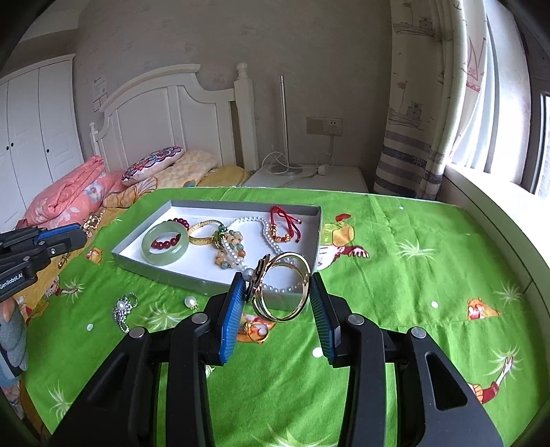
**Camera-to-white nightstand at (309, 179) range (cm)? Tell me briefly.**
87.9 cm, roughly.

**the surface at (225, 161) vs the silver pearl brooch at (124, 309), which is further away
Tell me briefly.**
The surface at (225, 161) is the more distant one.

**Can you see whether the surface at (152, 79) or the surface at (380, 253) is farther from the camera? Tell me briefly.**
The surface at (152, 79) is further.

**whats closer to the camera the surface at (342, 257) or the surface at (361, 98)
Tell me briefly.**
The surface at (342, 257) is in front.

**What's the depth of the surface at (196, 294) in this frame (cm)? Tell me briefly.**
Approximately 22.5 cm.

**How far away from the viewer does the surface at (166, 93) sit (cm)? Tell me briefly.**
Around 93.8 cm.

